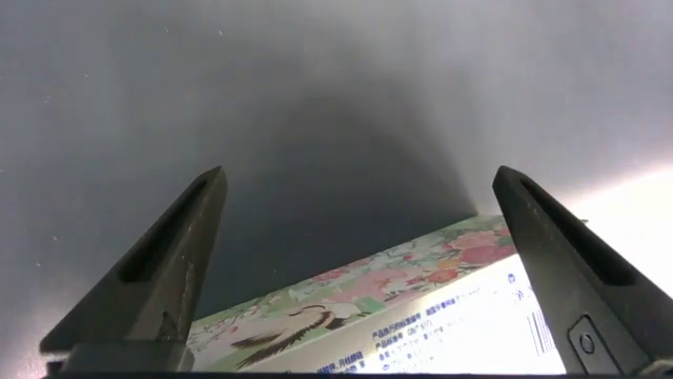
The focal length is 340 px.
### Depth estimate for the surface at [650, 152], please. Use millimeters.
about 205 mm

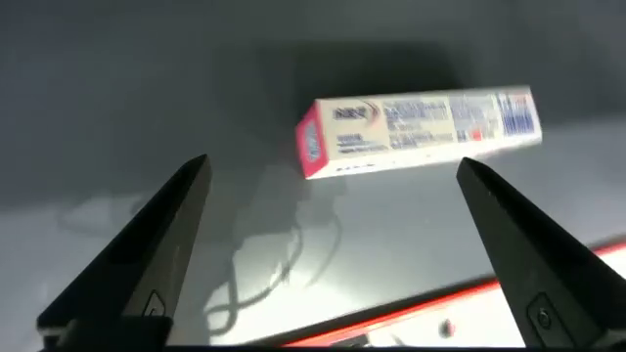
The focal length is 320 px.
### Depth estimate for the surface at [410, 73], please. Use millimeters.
about 311 mm

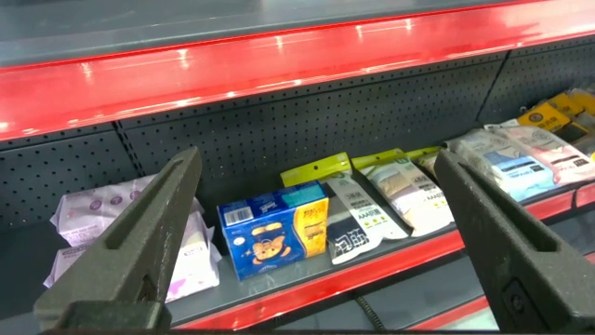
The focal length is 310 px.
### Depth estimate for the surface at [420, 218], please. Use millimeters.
about 585 mm

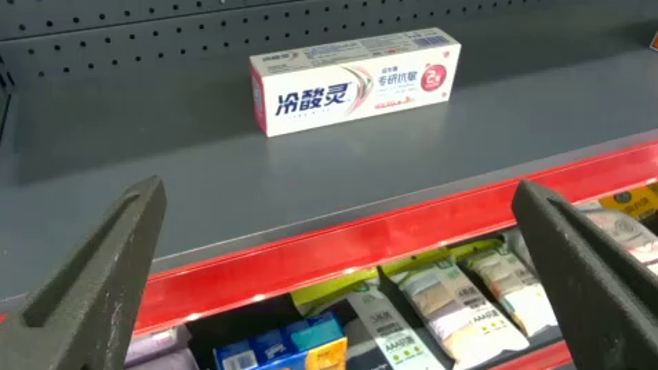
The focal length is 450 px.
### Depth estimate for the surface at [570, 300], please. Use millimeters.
about 102 mm

